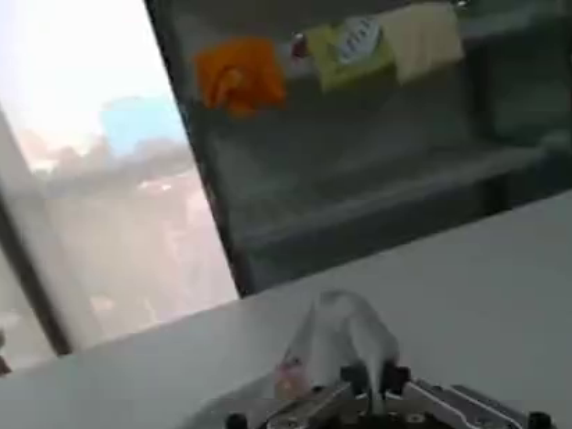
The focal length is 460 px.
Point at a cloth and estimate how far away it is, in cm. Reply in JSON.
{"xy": [240, 78], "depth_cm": 100.7}
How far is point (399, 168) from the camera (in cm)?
139.7
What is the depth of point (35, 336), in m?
1.655
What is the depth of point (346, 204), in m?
1.184
